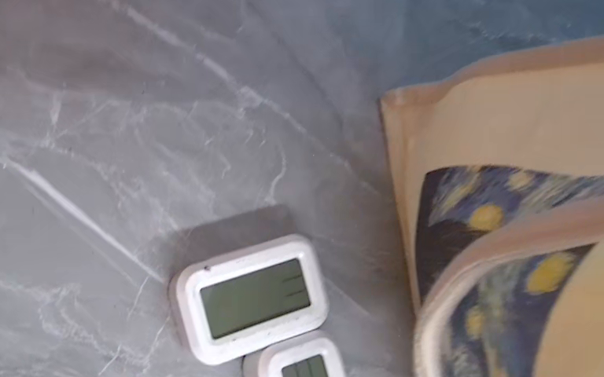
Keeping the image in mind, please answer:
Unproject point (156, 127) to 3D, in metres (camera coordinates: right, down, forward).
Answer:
(-0.093, -0.035, 0.328)

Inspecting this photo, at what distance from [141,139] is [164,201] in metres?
0.04

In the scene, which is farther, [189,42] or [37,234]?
[189,42]

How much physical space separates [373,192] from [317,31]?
4.45 inches

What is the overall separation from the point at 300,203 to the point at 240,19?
0.12m

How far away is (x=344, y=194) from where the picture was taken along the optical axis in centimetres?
37.3

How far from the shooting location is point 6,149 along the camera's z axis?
0.29 m

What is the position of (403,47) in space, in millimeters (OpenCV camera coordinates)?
(70, -95, 422)

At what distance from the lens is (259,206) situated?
1.132 feet

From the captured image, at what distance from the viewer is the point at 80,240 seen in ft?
0.96

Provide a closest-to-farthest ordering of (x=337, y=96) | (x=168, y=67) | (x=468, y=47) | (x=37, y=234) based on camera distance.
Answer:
(x=37, y=234) → (x=168, y=67) → (x=337, y=96) → (x=468, y=47)

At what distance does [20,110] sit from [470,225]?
0.25 m

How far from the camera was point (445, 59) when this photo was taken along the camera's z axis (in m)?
0.44

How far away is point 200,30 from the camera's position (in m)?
0.36

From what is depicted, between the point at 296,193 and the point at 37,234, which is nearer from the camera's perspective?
the point at 37,234

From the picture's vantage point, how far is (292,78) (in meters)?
0.38

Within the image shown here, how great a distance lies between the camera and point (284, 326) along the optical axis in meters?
0.30

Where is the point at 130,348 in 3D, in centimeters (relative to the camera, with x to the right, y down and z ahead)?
(-10.1, 8.8, 29.0)

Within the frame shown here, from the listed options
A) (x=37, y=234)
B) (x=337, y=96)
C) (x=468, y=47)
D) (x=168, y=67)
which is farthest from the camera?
(x=468, y=47)

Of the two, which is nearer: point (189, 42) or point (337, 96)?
point (189, 42)

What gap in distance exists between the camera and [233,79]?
0.36m

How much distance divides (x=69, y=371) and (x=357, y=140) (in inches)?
9.38

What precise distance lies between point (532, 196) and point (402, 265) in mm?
145
